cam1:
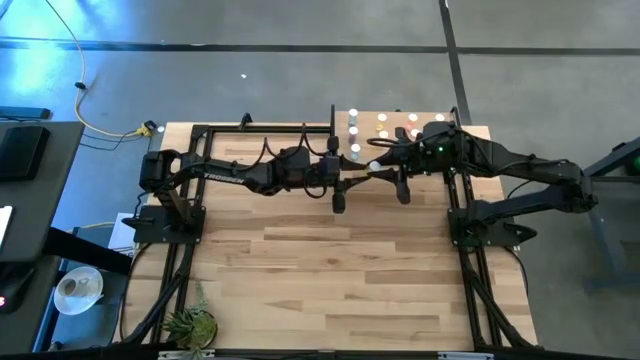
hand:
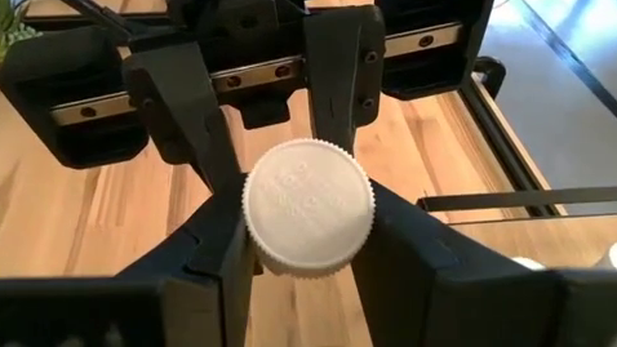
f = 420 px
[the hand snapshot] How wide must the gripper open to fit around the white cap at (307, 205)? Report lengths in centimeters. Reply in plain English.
2.6 centimetres wide.
